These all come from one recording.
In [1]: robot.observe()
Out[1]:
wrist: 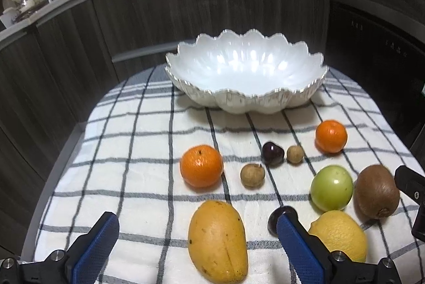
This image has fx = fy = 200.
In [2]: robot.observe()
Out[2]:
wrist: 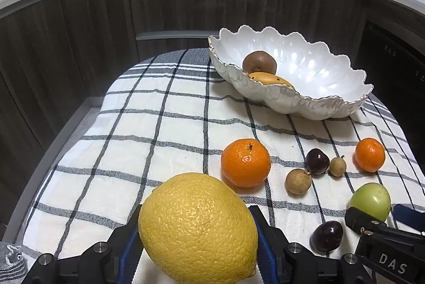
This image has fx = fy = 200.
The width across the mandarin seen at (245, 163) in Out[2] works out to 46 mm.
